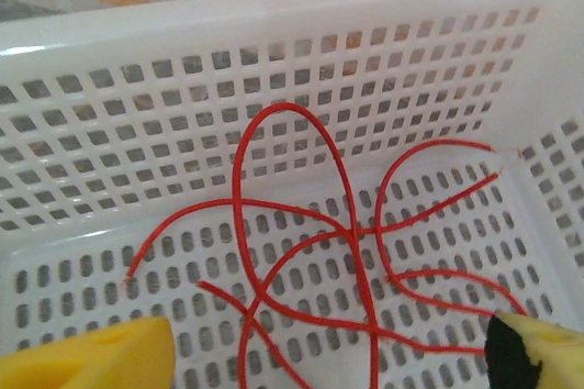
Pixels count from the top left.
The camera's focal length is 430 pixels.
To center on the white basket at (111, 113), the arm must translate left.
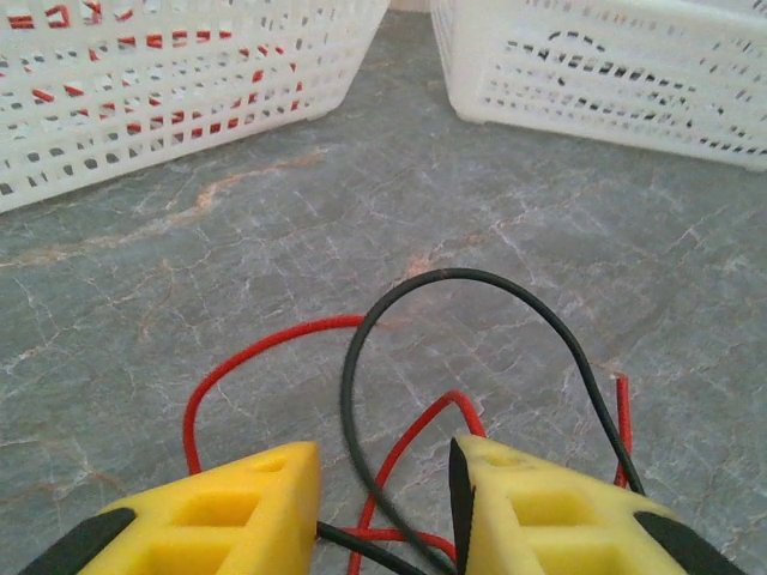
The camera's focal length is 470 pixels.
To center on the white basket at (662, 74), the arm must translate right.
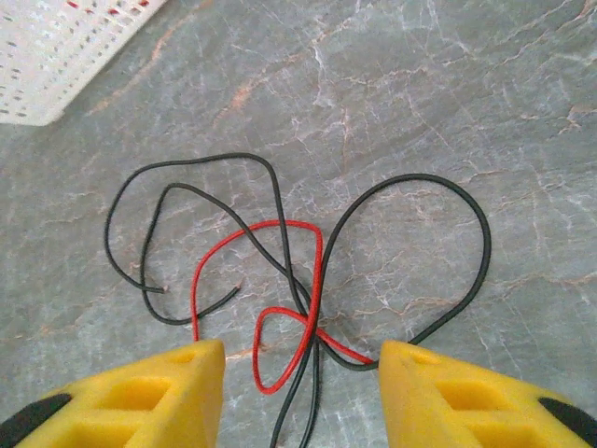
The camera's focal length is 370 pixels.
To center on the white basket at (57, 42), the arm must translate left.
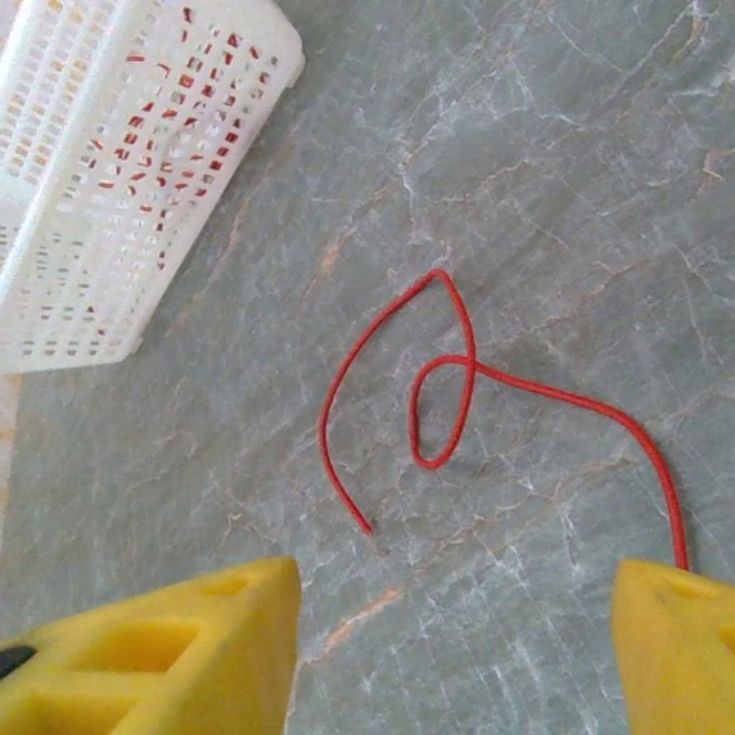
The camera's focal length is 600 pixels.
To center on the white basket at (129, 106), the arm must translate left.
